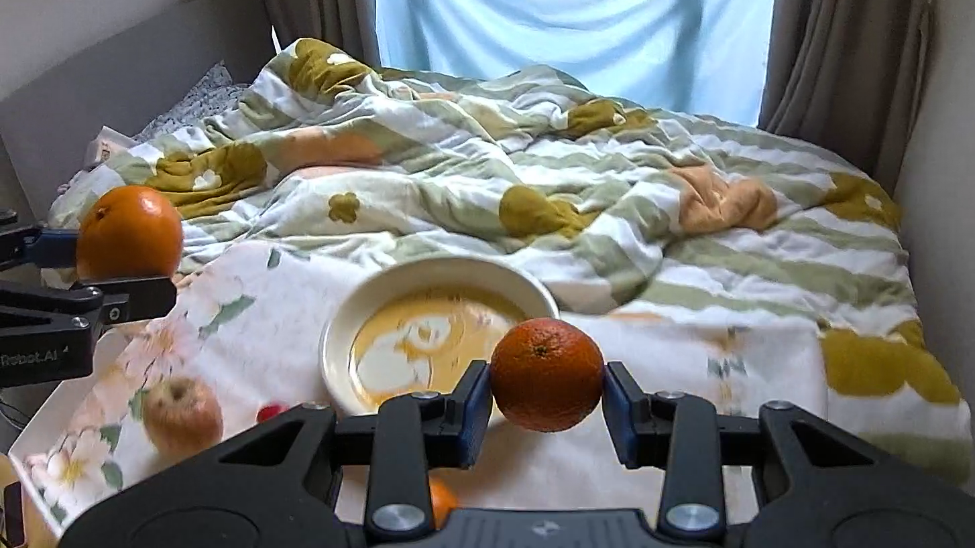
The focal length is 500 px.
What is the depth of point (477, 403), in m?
0.116
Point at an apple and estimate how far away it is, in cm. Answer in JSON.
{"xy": [180, 409], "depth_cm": 28.3}
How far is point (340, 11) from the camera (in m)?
1.415
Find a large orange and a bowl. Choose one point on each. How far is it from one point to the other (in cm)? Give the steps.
Large orange: at (545, 364), depth ~ 13.1 cm
Bowl: at (411, 346), depth ~ 41.1 cm
Difference in the image plane ~ 12.2 cm
Depth difference = 41.1 - 13.1 = 28.0 cm
Straight-line distance = sqrt(difference in the image plane**2 + depth difference**2) = sqrt(12.2**2 + 28.0**2) = 30.5 cm
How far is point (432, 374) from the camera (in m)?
0.388
